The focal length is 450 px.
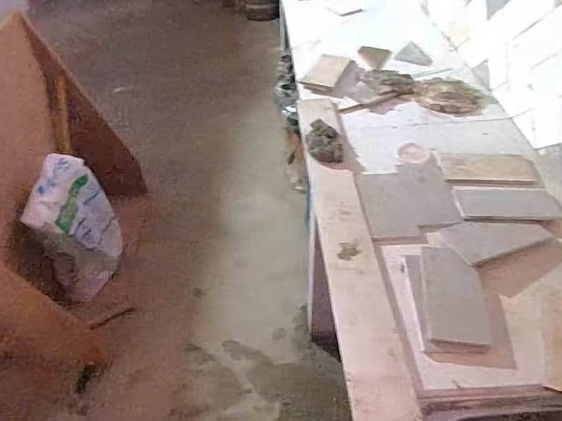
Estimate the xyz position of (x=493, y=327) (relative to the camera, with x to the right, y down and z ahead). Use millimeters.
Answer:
(360, 198, 763)

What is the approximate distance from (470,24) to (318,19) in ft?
1.91

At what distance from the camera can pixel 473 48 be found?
1411 mm

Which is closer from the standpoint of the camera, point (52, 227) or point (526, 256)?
point (526, 256)

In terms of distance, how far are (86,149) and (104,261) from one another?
603mm

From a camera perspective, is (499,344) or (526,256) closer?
(499,344)

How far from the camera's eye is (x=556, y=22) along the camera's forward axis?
3.335ft

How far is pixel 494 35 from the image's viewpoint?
1.29 metres

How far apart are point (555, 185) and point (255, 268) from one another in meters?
1.26

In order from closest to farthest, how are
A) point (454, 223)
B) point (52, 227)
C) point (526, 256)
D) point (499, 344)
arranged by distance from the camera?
point (499, 344) → point (526, 256) → point (454, 223) → point (52, 227)

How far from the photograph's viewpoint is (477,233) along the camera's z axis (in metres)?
0.89

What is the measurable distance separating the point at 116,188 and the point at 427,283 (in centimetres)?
188.6

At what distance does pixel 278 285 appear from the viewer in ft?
6.49

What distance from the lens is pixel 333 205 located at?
0.99 meters

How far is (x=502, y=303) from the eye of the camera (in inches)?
31.07

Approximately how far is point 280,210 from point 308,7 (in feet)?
2.83

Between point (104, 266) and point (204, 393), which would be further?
point (104, 266)

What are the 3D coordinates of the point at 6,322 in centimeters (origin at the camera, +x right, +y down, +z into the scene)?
(-101.6, 41.3, 164.5)

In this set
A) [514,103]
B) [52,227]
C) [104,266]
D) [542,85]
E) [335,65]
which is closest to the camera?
[542,85]

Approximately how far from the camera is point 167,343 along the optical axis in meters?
1.75

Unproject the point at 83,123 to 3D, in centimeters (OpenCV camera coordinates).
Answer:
(-91.9, -40.4, 207.3)

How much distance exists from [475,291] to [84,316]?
1560 mm

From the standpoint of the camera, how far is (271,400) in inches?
63.05
